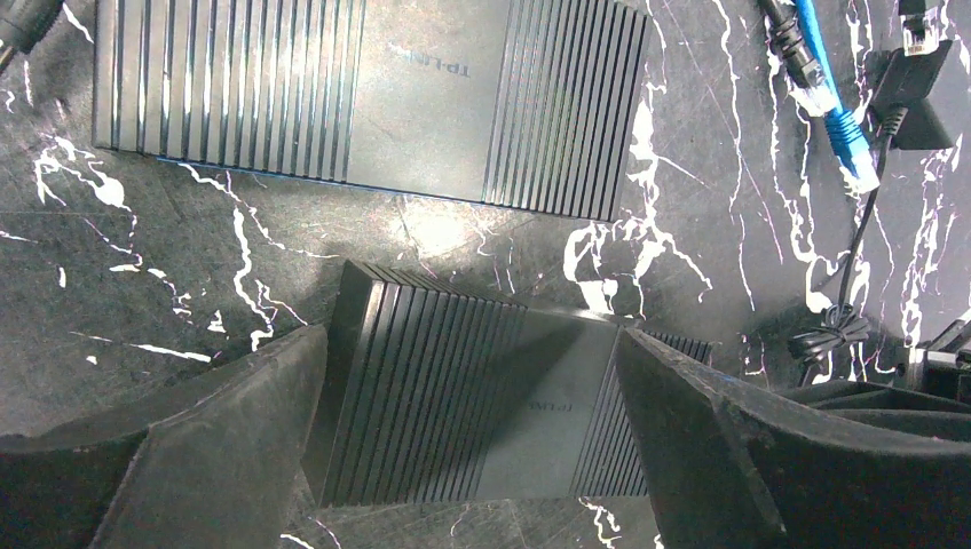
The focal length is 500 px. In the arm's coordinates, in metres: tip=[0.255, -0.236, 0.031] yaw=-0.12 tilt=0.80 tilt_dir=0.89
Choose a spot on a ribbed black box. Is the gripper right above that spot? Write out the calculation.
Ribbed black box: pixel (458, 423)
Where the gripper would land: (468, 338)
Gap right in the picture ≈ -0.005 m
Gap up in the picture ≈ -0.025 m
Picture right, in the arm's axes = (cos(yaw), sin(yaw)) = (cos(-0.12), sin(-0.12)) = (0.993, -0.120)
Picture up, in the arm's axes = (-sin(yaw), cos(yaw)) = (0.120, 0.993)
Move = gap right × picture right + gap up × picture up = -0.005 × (0.993, -0.120) + (-0.025) × (0.120, 0.993) = (-0.008, -0.024) m
Target = tip + move = (0.255, -0.236) + (-0.008, -0.024) = (0.247, -0.260) m
Distance to move = √((-0.008)² + (-0.024)²) = 0.025 m
Lined up (within 0.02 m)? 0.025 ≥ 0.02, so no
